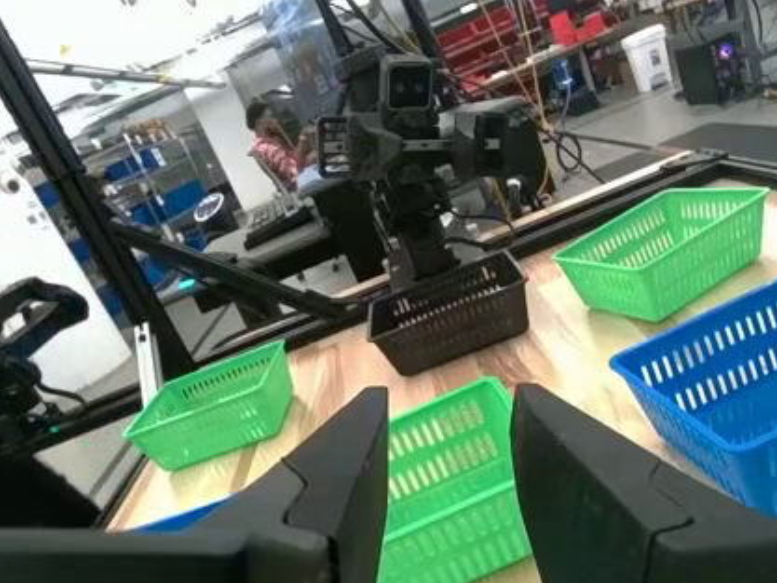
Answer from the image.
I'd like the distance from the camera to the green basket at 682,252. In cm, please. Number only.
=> 47.6
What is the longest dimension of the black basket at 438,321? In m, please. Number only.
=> 0.142
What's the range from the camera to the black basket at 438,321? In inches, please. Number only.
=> 21.8
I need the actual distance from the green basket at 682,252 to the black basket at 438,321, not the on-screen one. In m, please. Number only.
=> 0.211
